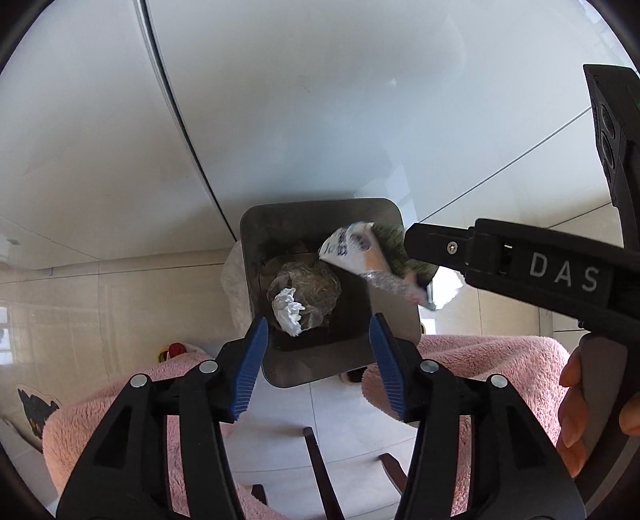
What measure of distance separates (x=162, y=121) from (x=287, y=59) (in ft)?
0.319

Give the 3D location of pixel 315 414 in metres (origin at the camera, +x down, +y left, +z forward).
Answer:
(0.394, 0.013, 0.532)

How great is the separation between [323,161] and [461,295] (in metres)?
0.666

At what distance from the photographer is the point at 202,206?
0.280 m

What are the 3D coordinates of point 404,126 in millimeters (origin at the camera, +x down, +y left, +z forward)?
(-111, -71, 178)

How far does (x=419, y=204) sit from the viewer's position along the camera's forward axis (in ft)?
1.211

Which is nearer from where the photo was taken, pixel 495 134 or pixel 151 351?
pixel 495 134

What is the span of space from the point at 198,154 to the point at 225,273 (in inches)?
9.77

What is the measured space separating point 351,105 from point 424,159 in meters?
0.120

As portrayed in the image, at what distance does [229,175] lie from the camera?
8.87 inches

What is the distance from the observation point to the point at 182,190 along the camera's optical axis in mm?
232

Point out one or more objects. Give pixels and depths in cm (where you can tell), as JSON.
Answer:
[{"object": "dark square trash bin", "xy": [308, 223], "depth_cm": 27.3}, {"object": "crumpled white tissue", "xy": [287, 313]}, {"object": "printed snack wrapper", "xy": [360, 255]}]

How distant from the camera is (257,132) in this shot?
169 mm

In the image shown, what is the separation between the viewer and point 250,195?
0.277m

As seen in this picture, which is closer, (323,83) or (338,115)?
(323,83)

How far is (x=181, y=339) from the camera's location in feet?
1.641

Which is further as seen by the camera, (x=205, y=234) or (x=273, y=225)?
(x=205, y=234)

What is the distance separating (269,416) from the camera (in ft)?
1.675
